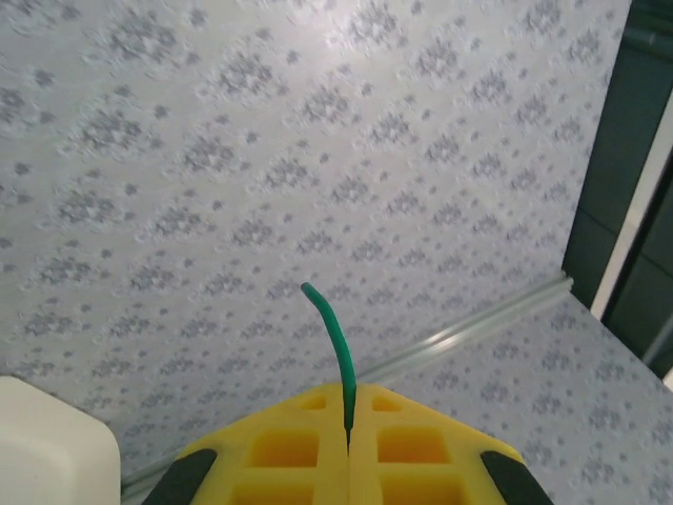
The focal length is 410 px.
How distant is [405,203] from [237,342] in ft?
1.063

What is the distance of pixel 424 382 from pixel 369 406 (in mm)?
758

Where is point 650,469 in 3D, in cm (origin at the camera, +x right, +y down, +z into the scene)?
(47.1, 33.0, 62.4)

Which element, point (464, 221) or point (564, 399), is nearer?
point (464, 221)

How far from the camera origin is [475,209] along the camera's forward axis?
0.620m

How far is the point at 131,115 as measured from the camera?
0.363 meters

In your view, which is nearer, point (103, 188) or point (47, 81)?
point (47, 81)

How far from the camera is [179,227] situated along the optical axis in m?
0.457

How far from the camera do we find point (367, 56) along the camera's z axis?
1.333 ft

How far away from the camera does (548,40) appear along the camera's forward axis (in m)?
0.470

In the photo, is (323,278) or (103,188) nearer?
(103,188)

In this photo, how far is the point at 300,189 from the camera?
48.1cm

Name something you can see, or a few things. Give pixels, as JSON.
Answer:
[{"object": "green cable", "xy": [337, 337]}]

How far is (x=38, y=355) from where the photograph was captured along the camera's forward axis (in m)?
0.502

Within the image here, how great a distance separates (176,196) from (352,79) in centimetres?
21.8

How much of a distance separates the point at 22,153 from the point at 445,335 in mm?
716

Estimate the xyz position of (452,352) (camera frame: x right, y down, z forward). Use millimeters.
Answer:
(219, 197, 814)

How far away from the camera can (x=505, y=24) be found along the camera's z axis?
0.438m
